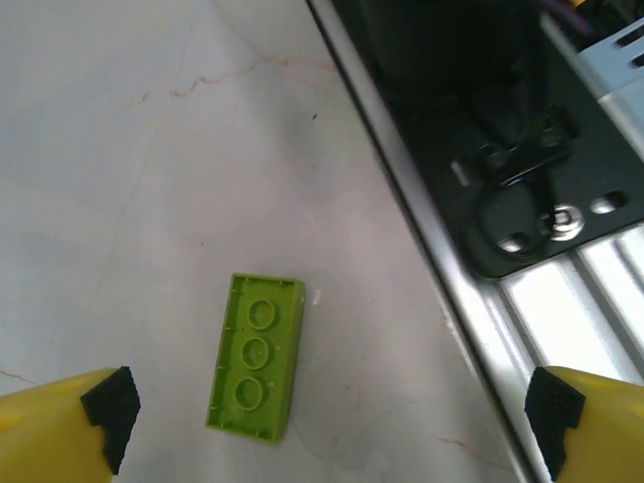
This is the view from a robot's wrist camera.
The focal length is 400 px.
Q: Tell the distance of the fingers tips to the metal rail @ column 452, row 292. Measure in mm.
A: 81 millimeters.
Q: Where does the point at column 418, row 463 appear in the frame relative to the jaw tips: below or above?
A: Below.
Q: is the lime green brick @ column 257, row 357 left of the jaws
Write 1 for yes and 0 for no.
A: 1
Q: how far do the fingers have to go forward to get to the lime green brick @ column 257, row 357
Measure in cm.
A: 5.9 centimeters.
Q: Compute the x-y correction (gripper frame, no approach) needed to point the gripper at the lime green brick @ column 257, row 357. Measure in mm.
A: Left by 30 millimeters, then down by 44 millimeters.
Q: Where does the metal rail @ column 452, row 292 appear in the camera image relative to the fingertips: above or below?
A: Above.
